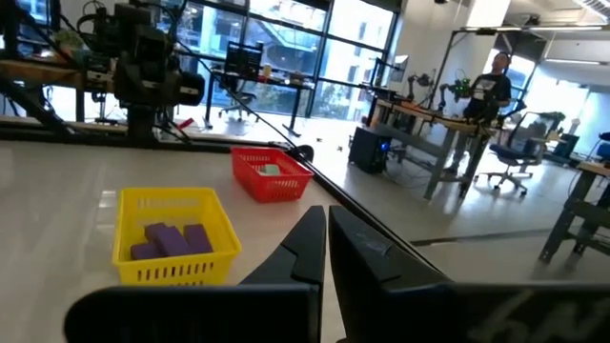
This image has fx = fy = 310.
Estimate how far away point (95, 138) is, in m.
0.628
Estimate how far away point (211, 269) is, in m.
0.304
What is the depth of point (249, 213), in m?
0.495
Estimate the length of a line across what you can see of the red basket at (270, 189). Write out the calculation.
Actual span ~ 15.2 cm
Edge pixels: (234, 175), (312, 175)
Span in pixels = 312 - 234 = 78 px
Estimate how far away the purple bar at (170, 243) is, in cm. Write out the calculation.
Actual span ~ 2.5 cm
Edge pixels: (161, 250), (182, 237)
Span in pixels = sqrt((182 - 161)**2 + (250 - 237)**2) = 25 px
Depth = focal length * actual span / span in pixels = 310 * 2.5 / 25 = 31.0 cm
